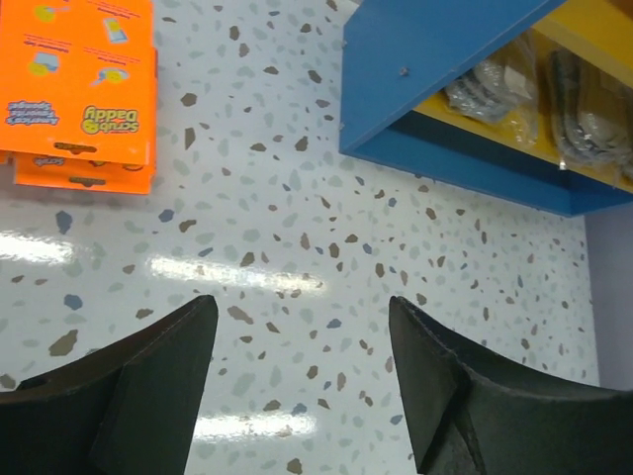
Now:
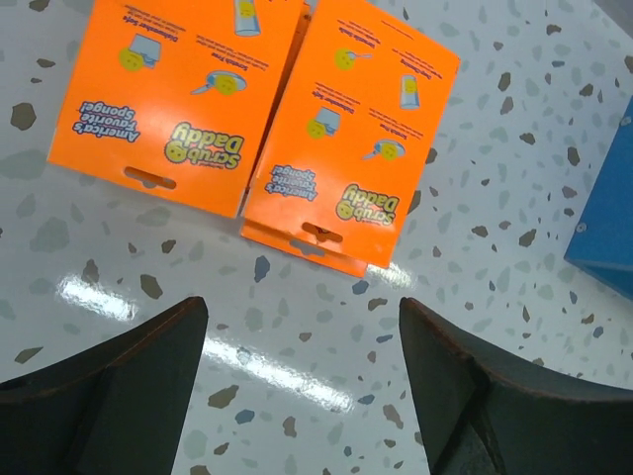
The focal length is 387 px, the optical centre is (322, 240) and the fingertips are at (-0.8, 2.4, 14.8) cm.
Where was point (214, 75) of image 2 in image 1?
out of view
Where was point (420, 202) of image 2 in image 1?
[196, 136]
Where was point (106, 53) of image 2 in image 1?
out of view
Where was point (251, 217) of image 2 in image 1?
[2, 146]
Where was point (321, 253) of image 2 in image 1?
[102, 182]
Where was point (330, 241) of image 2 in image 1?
[85, 153]
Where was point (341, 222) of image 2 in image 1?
[90, 136]
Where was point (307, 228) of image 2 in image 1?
[59, 146]
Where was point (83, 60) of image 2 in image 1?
out of view
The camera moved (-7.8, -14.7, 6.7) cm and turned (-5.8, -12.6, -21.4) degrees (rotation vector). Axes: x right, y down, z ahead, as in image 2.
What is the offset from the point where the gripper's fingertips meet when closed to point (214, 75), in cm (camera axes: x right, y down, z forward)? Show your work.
Match in image 1: out of view, so can't triangulate
Depth by eye ≈ 21.6 cm
Right of the camera = (x - centre x) * depth / focal length = (214 - 322) * 21.6 / 387 = -6.0 cm
Down from the camera = (y - centre y) * depth / focal length = (75 - 240) * 21.6 / 387 = -9.2 cm
From the fingertips = (right, down, depth) - fingertips = (-6.0, -9.2, 21.6) - (-0.8, 2.4, 14.8) = (-5.2, -11.6, 6.8) cm
Is that point where the fingertips would close? no
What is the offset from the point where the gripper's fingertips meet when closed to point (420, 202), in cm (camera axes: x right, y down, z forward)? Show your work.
Match in image 1: (196, 136)
Lens distortion: small
With the camera's turn undone = (196, 136) rotated by (5.8, 12.6, 21.4) degrees = (334, 74)
Shift in y = 74 - 202 = -128 px
Pixels from centre = 74 - 240 = -166 px
Depth = (focal length * move down - pixels from centre * move ahead) / shift = (387 * (-14.7) - (-166) * 6.7) / (-128) = (-5688.9 - (-1112.2)) / (-128) = -4576.7 / (-128) = 35.8 cm
Right of the camera = (x - centre x) * depth / focal length = (420 - 322) * 35.8 / 387 = 9.1 cm
Down from the camera = (y - centre y) * depth / focal length = (202 - 240) * 35.8 / 387 = -3.5 cm
From the fingertips = (right, down, depth) - fingertips = (9.1, -3.5, 35.8) - (-0.8, 2.4, 14.8) = (9.9, -5.9, 21.0) cm
Is that point where the fingertips would close? no
